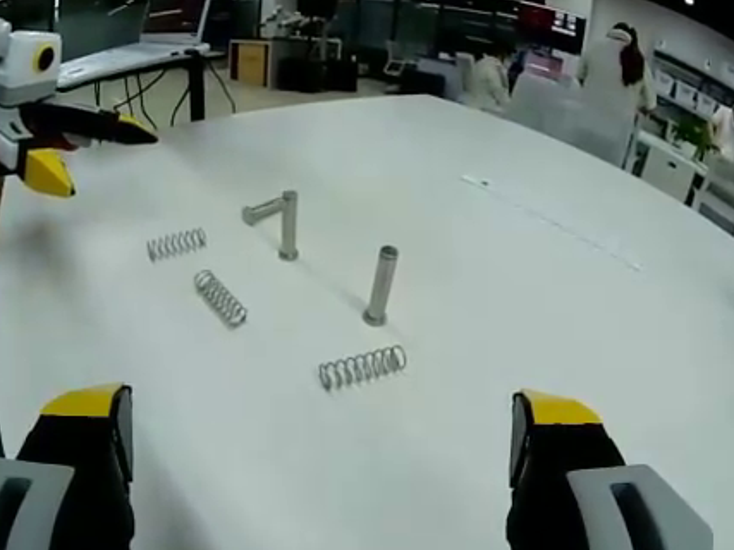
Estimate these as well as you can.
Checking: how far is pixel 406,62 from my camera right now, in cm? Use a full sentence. Seen from the camera, pixel 406,62 lies at a depth of 451.0 centimeters.
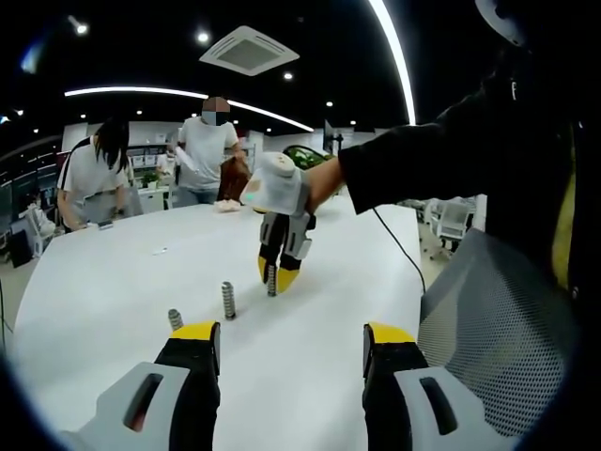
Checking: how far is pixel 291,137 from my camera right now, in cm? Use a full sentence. Seen from the camera, pixel 291,137 lies at a depth of 615.3 centimeters.
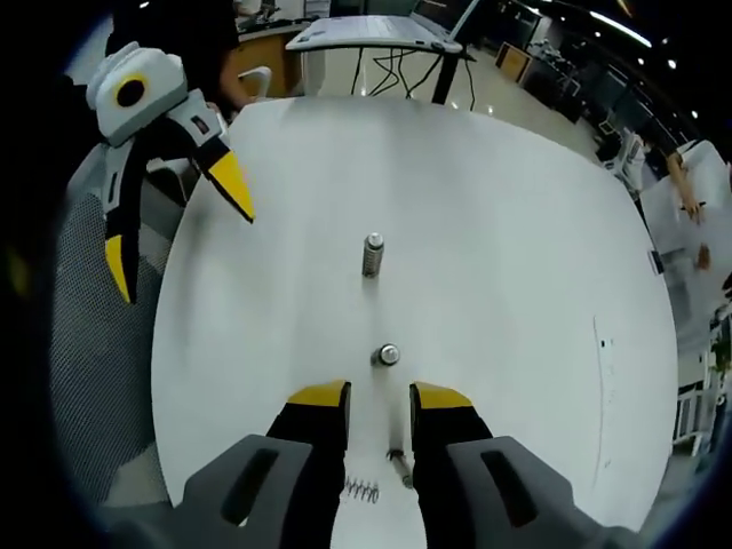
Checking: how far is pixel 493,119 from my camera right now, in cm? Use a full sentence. Seen from the camera, pixel 493,119 lies at a depth of 39.7 centimeters.
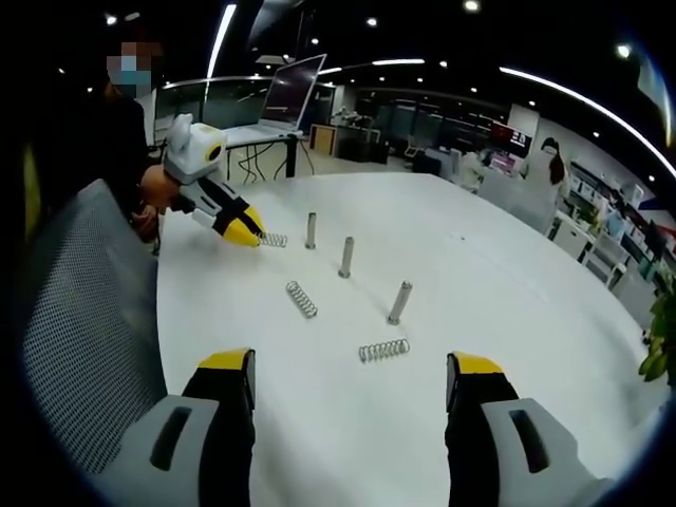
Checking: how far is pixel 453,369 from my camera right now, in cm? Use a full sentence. Seen from the camera, pixel 453,369 lies at a depth of 7.8 centimeters.
